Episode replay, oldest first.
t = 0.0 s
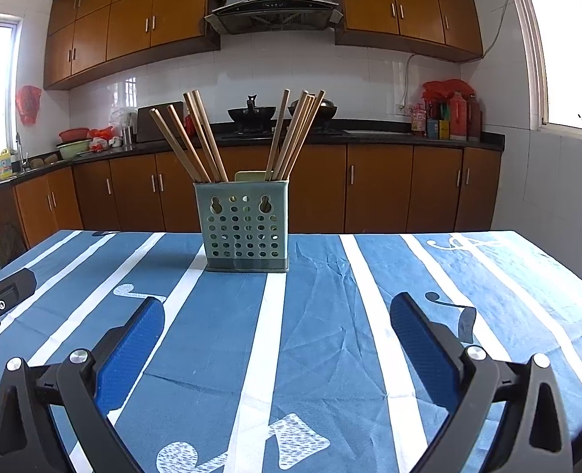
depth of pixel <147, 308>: 0.1m
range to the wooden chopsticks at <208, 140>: 0.3m
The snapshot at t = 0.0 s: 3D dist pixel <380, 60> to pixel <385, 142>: 0.9m
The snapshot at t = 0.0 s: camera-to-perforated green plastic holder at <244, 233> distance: 0.4m
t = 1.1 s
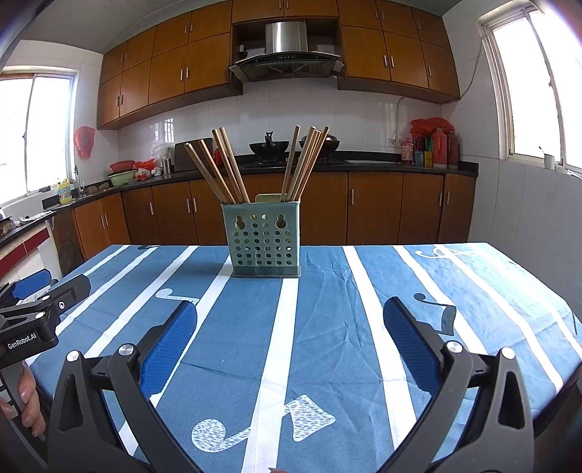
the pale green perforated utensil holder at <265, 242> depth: 0.4m
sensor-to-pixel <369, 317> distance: 0.3m
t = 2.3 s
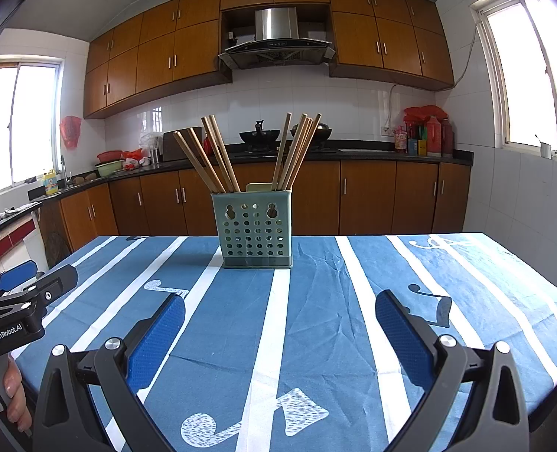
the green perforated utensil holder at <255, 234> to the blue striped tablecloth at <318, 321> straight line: 0.2m
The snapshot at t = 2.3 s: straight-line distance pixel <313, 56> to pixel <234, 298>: 2.0m
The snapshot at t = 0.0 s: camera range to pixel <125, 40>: 1.3m
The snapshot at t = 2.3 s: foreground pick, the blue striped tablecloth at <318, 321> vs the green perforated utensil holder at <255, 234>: The blue striped tablecloth
